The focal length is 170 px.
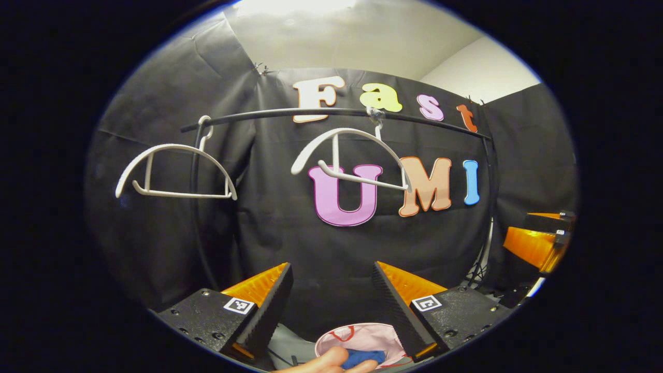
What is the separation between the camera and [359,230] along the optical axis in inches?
27.68

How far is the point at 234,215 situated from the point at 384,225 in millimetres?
658

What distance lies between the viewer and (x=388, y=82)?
74.6 cm

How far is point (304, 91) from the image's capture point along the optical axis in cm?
70.1

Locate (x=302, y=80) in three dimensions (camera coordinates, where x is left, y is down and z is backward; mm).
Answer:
(156, -686, -726)

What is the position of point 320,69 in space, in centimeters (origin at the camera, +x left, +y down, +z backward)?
(5.6, -81.7, -74.4)

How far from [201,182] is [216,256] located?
1.011 feet

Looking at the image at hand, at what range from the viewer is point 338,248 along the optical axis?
2.262 feet

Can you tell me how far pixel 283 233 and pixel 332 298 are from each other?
438 mm

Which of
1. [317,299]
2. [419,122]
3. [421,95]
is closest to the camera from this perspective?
[419,122]

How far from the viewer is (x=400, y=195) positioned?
27.69 inches

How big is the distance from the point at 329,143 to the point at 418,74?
2.24 meters

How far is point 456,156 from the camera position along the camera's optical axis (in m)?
0.71

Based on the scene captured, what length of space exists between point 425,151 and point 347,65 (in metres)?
1.79

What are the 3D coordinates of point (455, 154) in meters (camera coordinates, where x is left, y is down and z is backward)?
(-0.698, -0.222, -0.711)

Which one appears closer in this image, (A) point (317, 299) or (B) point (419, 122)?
(B) point (419, 122)

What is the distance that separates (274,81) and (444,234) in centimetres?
133.7

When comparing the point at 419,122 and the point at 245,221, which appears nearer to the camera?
the point at 419,122

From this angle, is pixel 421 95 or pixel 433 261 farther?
pixel 421 95

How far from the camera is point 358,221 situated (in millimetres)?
710

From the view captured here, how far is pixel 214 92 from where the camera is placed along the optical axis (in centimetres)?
38.0

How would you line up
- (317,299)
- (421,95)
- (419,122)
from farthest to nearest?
(421,95)
(317,299)
(419,122)

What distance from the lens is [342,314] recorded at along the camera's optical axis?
0.63 meters
